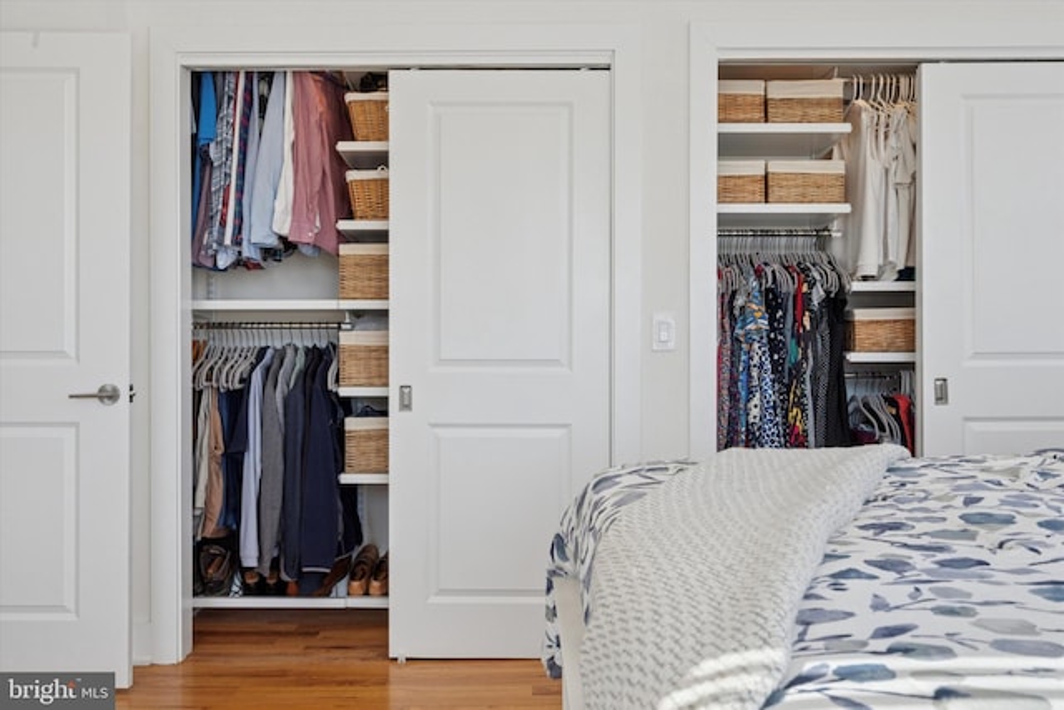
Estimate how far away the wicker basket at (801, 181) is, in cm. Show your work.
Endpoints: (766, 181), (845, 181)
True size ≈ 27.0 cm
Size in the image = 845 - 766 = 79 px
Focal length ≈ 880 px
Depth = focal length · true size / size in the image = 880 · 27.0 / 79 = 300.8 cm
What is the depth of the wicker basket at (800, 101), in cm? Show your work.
Endpoints: (766, 100), (844, 100)
True size ≈ 26.4 cm
Size in the image = 844 - 766 = 78 px
Depth = focal length · true size / size in the image = 880 · 26.4 / 78 = 297.8 cm
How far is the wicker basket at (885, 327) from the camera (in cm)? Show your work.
Endpoints: (847, 330), (915, 330)
True size ≈ 23.5 cm
Size in the image = 915 - 847 = 68 px
Depth = focal length · true size / size in the image = 880 · 23.5 / 68 = 304.1 cm
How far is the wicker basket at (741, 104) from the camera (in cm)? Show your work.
Endpoints: (717, 101), (765, 101)
True size ≈ 16.1 cm
Size in the image = 765 - 717 = 48 px
Depth = focal length · true size / size in the image = 880 · 16.1 / 48 = 295.2 cm
